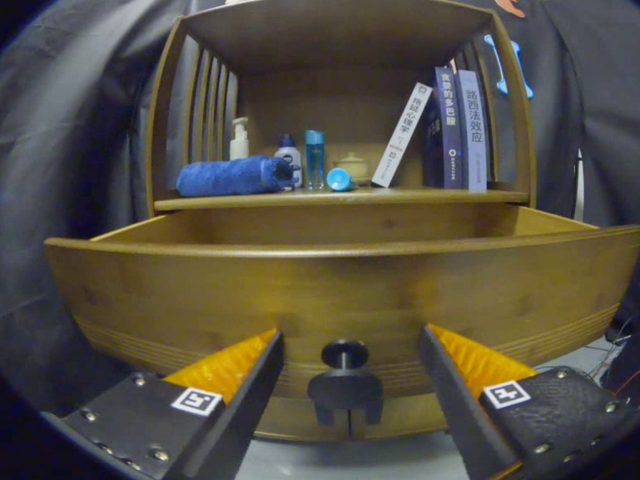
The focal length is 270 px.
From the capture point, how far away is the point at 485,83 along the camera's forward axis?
0.340 metres

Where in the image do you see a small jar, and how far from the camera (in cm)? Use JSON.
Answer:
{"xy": [354, 165], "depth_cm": 53.4}

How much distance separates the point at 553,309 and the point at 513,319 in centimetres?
4.3

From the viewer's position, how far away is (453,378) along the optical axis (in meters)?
0.084

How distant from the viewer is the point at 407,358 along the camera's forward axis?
15.6cm

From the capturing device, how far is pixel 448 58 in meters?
0.453

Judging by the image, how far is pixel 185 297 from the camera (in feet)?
0.515

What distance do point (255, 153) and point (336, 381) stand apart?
64.8 centimetres

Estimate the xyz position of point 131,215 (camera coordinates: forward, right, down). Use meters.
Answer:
(0.659, -0.556, -0.074)

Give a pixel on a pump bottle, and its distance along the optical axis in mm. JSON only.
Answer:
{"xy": [240, 139], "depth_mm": 540}

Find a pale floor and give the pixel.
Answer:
(344, 474)

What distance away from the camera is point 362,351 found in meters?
0.148

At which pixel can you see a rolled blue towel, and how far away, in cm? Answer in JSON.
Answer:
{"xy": [232, 175], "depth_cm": 36.9}

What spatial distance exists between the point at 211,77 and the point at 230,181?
0.340m

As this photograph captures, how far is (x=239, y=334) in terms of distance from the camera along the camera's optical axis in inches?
6.33

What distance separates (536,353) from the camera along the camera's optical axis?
0.502 feet

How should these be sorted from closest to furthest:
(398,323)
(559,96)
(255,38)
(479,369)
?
(479,369), (398,323), (255,38), (559,96)

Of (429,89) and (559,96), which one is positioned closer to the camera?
(429,89)

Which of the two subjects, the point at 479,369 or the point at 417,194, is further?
the point at 417,194

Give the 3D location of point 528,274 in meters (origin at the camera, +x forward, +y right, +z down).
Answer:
(0.136, 0.131, 0.027)

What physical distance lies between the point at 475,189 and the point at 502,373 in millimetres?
400

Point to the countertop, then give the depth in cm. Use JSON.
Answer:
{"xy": [462, 197], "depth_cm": 31.0}
